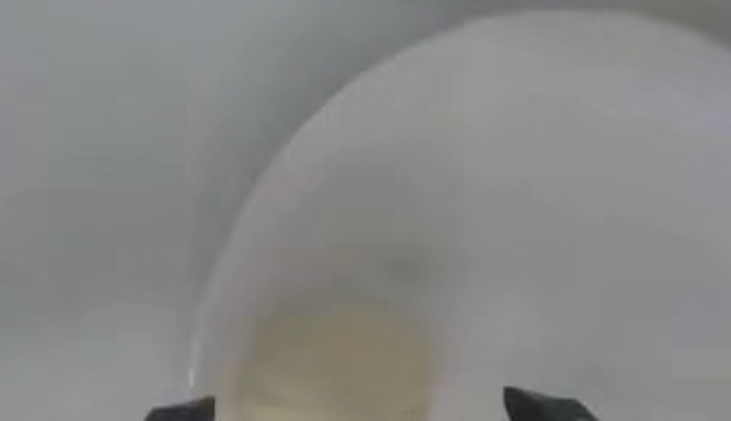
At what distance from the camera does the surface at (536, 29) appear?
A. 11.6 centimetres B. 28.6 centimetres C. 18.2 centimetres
B
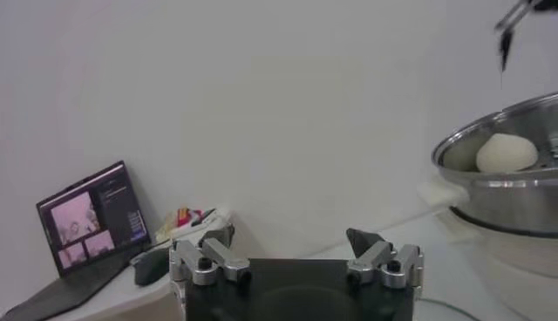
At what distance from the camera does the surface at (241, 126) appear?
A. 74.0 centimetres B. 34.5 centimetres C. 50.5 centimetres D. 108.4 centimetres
A
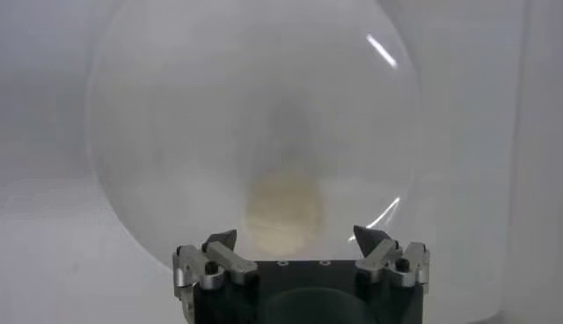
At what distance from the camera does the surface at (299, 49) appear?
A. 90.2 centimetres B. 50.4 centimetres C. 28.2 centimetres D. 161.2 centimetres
C
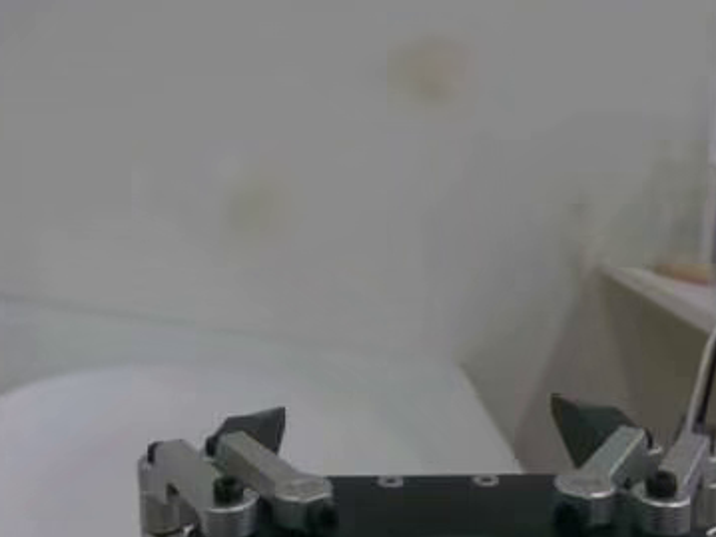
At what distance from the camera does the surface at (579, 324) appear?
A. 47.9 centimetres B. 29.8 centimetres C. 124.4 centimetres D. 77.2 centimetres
D
